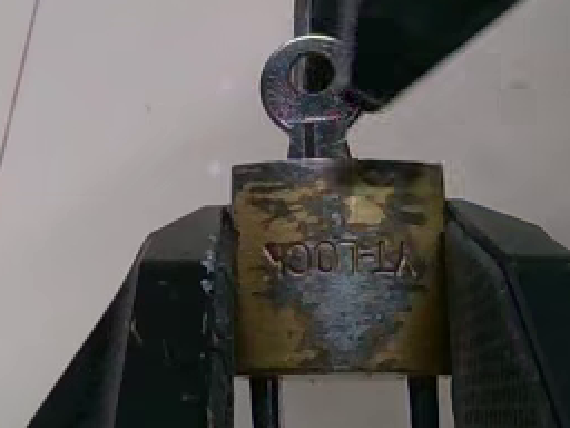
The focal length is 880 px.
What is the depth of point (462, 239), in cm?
8.8
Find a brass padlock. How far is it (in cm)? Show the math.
Position in the image: (337, 237)
Opposite edges: (337, 158), (343, 370)
Size in pixels = sqrt((343 - 337)**2 + (370 - 158)**2) = 212 px
Actual size ~ 2.3 cm
Distance from the camera = focal length * actual size / size in pixels = 880 * 2.3 / 212 = 9.5 cm
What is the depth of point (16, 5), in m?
0.415
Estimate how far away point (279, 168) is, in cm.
9.7
